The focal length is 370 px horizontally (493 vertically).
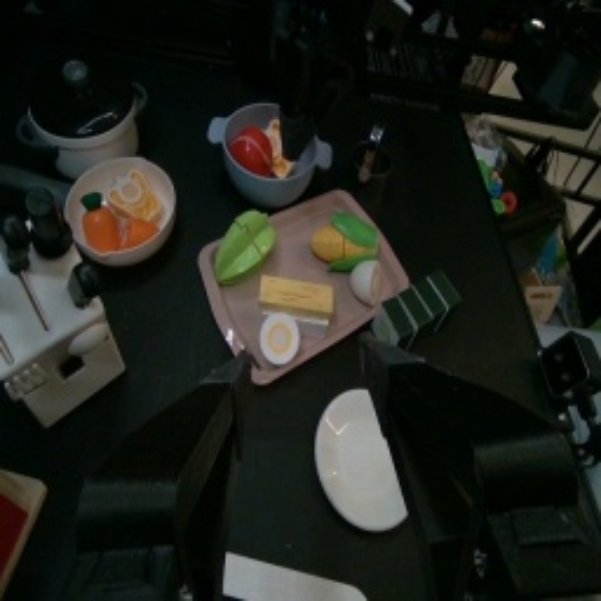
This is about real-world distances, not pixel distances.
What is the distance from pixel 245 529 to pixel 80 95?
1.329ft

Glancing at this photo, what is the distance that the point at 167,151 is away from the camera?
1.632 feet

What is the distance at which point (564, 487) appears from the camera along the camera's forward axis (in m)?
0.072

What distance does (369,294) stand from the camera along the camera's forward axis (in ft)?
1.358

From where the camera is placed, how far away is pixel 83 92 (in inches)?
16.80

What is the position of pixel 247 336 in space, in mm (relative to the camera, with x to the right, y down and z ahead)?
(-56, 26, 386)

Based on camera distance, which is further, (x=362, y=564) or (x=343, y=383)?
(x=343, y=383)

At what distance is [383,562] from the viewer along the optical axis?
31.5cm

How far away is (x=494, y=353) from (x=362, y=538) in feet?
0.757

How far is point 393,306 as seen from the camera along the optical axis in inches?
15.27

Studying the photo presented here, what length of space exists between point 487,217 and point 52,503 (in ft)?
1.874

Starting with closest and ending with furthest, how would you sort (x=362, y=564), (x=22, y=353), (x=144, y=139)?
1. (x=22, y=353)
2. (x=362, y=564)
3. (x=144, y=139)

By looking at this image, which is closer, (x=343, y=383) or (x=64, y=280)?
(x=64, y=280)

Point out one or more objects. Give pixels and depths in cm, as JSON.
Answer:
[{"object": "green leaf", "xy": [245, 245], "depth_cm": 40.7}, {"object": "pink tray", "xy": [315, 343], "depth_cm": 38.7}, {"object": "striped green block", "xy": [423, 306], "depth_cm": 39.5}, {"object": "corn", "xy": [346, 238], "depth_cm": 43.1}, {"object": "orange-filled bowl", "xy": [123, 207], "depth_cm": 41.0}, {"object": "cheese slice", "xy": [294, 296], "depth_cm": 37.9}]

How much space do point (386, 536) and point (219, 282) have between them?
24.9cm

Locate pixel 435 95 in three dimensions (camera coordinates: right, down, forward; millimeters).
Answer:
(240, -281, 657)

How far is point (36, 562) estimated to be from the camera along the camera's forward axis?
28.0cm

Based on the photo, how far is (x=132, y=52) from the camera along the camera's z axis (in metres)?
0.593
